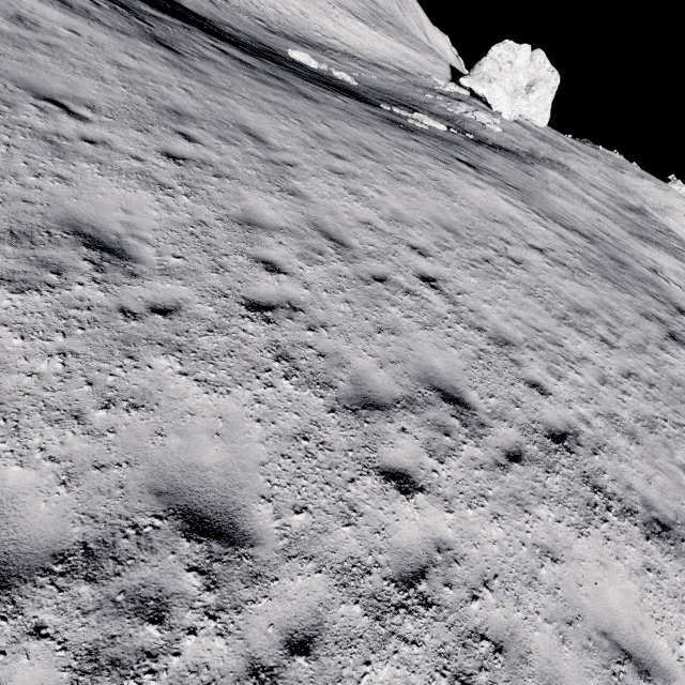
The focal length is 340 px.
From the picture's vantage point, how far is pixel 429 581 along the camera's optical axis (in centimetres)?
397

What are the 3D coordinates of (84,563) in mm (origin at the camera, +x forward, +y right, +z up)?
(2906, -2193, -1875)

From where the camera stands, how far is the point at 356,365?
5488 mm

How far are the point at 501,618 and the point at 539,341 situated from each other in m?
5.90

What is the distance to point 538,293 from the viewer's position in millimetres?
9625

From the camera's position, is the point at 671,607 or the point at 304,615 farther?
the point at 671,607

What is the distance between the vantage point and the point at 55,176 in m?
5.35

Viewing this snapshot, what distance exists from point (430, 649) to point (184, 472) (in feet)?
10.4

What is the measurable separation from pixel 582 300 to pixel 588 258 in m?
3.84

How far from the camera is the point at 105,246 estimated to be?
493 centimetres

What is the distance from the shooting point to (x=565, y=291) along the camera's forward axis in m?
10.4

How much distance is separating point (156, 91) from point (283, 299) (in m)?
7.04

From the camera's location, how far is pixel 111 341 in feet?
13.6

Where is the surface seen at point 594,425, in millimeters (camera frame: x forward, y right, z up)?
(7039, 5180, -1705)

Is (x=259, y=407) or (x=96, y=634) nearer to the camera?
(x=96, y=634)

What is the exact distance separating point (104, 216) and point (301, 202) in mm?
3922

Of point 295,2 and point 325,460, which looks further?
point 295,2

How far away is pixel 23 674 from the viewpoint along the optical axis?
2.45 m

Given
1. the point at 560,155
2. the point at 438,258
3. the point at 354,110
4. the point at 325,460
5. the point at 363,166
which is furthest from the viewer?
the point at 560,155

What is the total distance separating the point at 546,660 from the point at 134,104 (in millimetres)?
11948

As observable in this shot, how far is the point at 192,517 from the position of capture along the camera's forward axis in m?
3.40

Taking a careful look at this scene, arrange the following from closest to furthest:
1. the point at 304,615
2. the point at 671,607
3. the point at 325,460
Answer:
the point at 304,615, the point at 325,460, the point at 671,607

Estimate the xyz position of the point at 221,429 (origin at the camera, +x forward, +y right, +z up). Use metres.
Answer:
(4.03, -1.43, -1.03)
